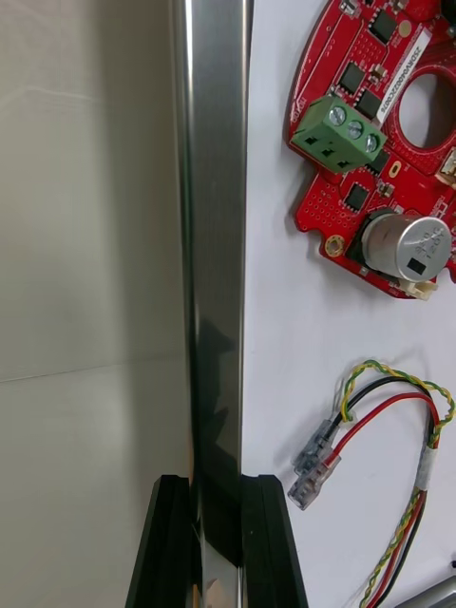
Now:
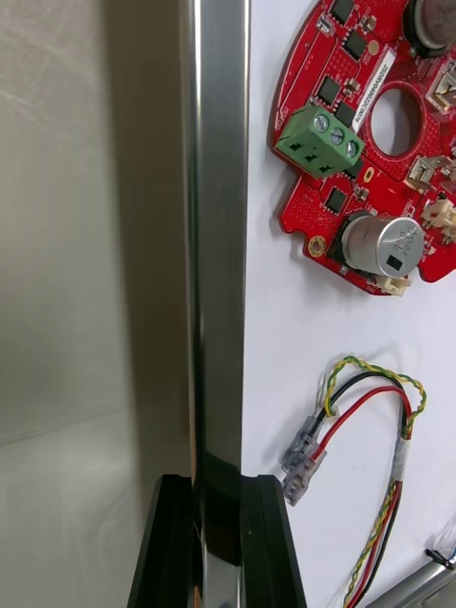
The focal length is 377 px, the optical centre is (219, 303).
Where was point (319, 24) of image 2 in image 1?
moved
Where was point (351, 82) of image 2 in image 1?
moved
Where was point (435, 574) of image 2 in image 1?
out of view
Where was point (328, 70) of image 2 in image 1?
moved
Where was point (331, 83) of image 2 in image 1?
moved
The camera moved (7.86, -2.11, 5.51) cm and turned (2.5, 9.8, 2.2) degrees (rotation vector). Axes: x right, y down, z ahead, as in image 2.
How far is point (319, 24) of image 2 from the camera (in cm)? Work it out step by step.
Match in image 1: it moved, so can't triangulate
Depth by eye ≈ 9.8 cm
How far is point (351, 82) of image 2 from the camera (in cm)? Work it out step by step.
Match in image 1: it moved, so can't triangulate
Depth by eye ≈ 10.9 cm
